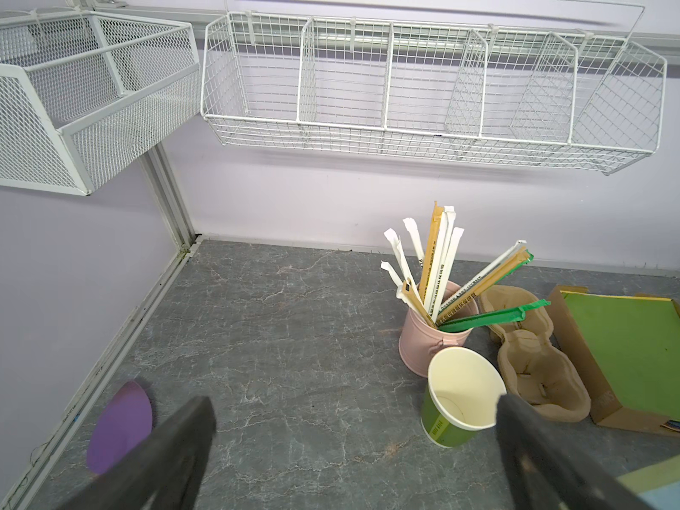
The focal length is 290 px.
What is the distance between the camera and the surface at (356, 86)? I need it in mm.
475 millimetres.
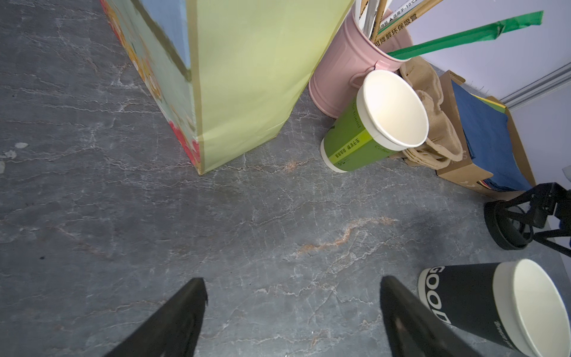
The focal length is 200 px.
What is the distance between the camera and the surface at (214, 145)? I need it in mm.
173 millimetres.
